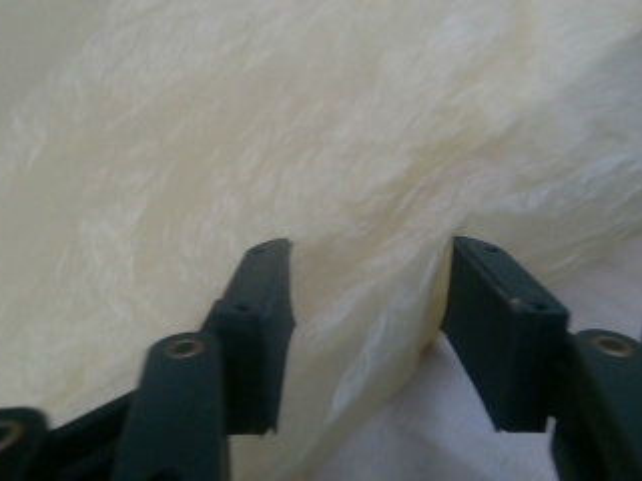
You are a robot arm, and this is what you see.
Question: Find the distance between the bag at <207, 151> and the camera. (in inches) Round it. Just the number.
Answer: 5

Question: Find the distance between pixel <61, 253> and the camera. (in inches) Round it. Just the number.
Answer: 4

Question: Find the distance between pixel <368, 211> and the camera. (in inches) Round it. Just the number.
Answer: 5

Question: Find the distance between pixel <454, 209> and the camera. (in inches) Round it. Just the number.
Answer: 5

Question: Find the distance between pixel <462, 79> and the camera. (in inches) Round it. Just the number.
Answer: 6

